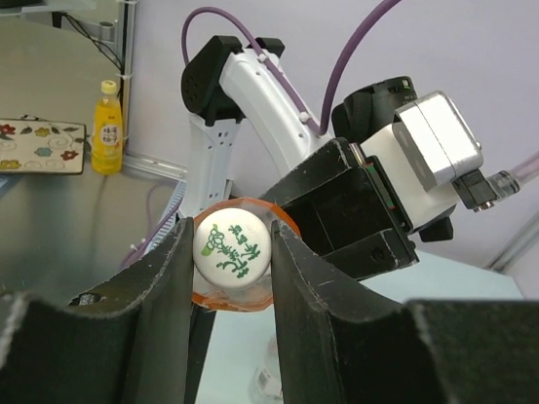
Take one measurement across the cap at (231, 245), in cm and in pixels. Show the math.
Real size: about 2.9 cm
Edge pixels: (231, 208), (231, 289)
Size in the image = 289 - 208 = 81 px
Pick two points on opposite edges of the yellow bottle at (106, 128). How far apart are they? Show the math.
Real size: about 5.9 cm
Edge pixels: (94, 128), (122, 128)
Size in the image = 122 - 94 = 28 px
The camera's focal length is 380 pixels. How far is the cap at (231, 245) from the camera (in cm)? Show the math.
Distance from the camera = focal length * real size / size in the image = 380 * 2.9 / 81 = 13.6 cm
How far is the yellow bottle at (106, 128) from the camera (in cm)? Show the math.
Distance from the camera = focal length * real size / size in the image = 380 * 5.9 / 28 = 80.1 cm
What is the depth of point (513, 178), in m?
0.19
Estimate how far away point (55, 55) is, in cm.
121.6
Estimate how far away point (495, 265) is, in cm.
97.7
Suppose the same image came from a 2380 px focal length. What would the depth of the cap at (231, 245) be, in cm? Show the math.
Distance from the camera = focal length * real size / size in the image = 2380 * 2.9 / 81 = 85.2 cm
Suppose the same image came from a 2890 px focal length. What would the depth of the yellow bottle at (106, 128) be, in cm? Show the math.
Distance from the camera = focal length * real size / size in the image = 2890 * 5.9 / 28 = 609.0 cm
